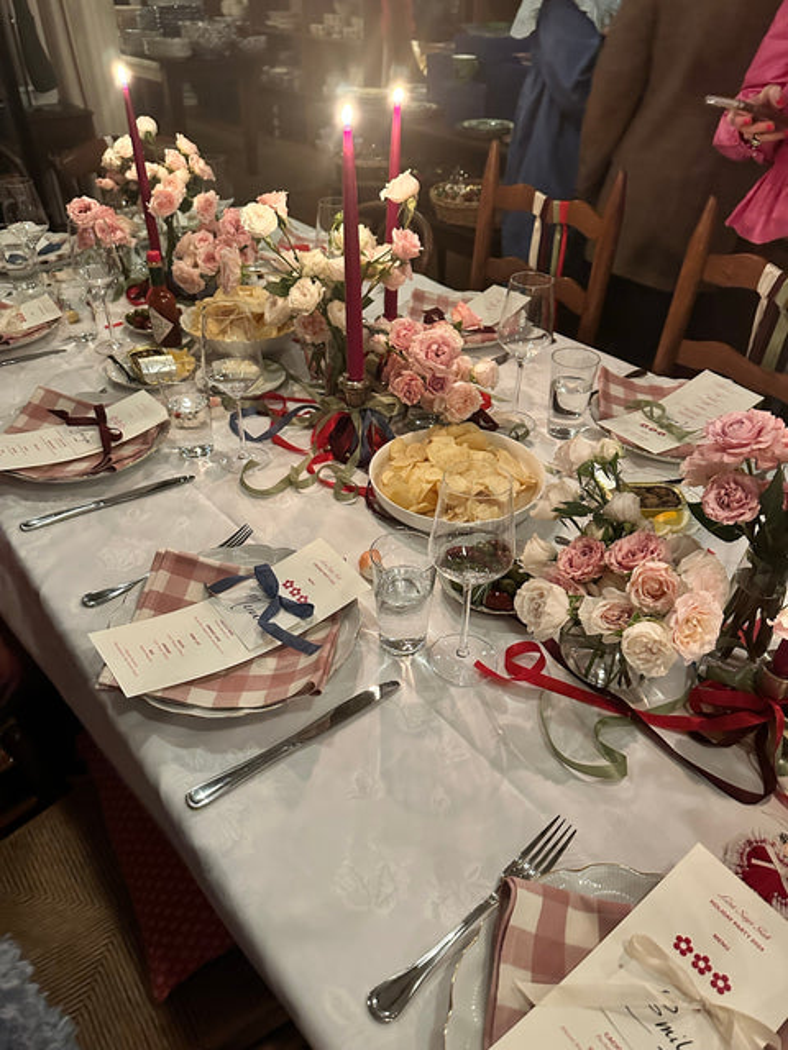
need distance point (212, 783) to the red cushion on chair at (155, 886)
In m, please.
0.306 meters.

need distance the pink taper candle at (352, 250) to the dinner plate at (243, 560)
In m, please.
0.327 meters.

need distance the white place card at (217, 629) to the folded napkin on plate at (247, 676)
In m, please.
0.055 meters.

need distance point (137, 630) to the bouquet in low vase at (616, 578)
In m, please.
0.402 meters.

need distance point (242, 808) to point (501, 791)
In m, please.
0.198 meters.

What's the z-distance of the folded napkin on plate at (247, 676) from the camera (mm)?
885 millimeters.

